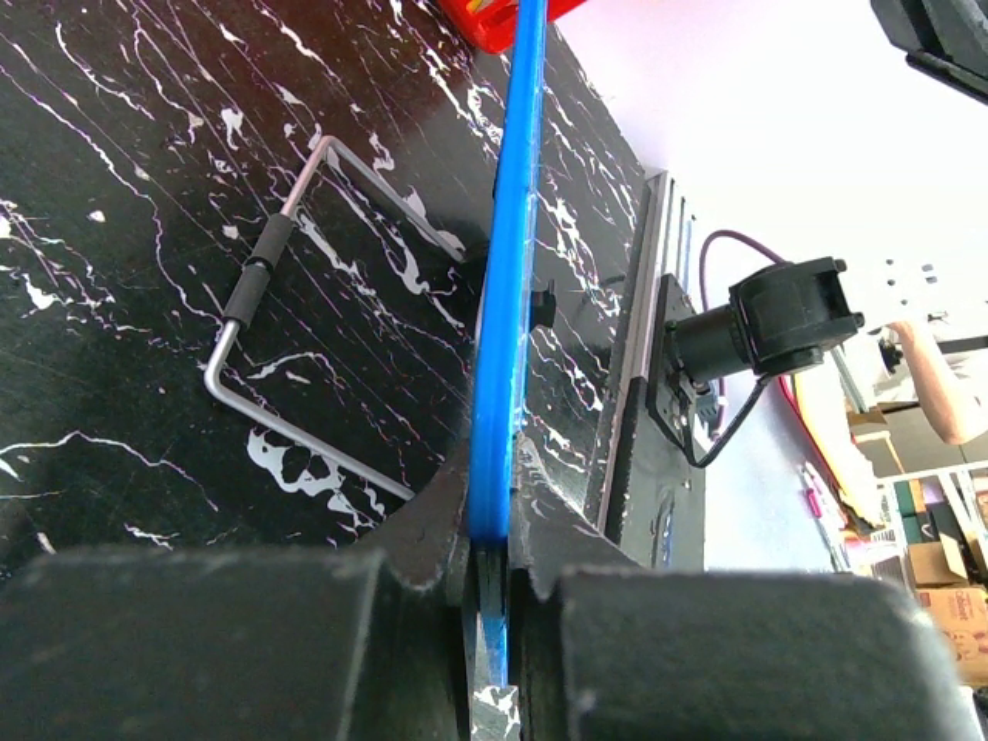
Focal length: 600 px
Which way must you shift to be aligned with the black grip at (255, 277): left or right? Answer: left
How far forward is the black grip at (255, 277), measured from the fingertips along where the gripper points? In centimeters, please. Answer: 10.8
